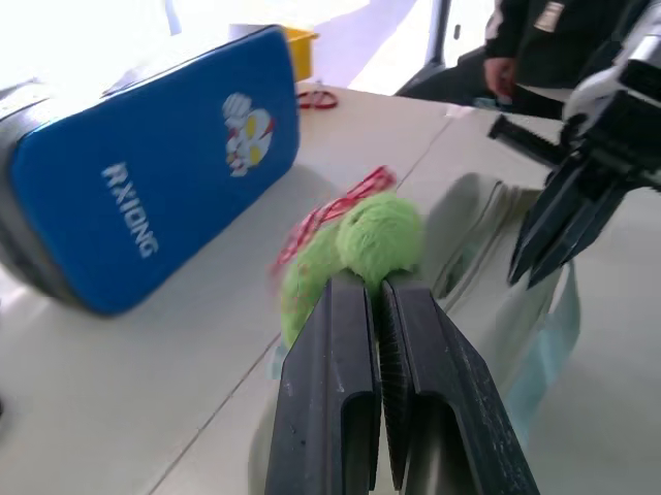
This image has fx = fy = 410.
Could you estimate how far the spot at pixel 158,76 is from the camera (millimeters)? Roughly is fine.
332mm.

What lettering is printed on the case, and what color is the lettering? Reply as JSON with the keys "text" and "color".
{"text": "RXIONG", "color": "white"}

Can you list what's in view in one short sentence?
A blue case, a fuzzy green item with a red and white checked piece, a pale fabric bag, a yellow container, a small red object, two black grippers and part of a person are in view.

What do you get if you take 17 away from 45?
You get 28.

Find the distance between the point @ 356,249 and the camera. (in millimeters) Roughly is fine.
91mm.

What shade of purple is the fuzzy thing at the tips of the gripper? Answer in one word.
Green

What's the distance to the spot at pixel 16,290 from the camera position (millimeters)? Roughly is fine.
418mm.

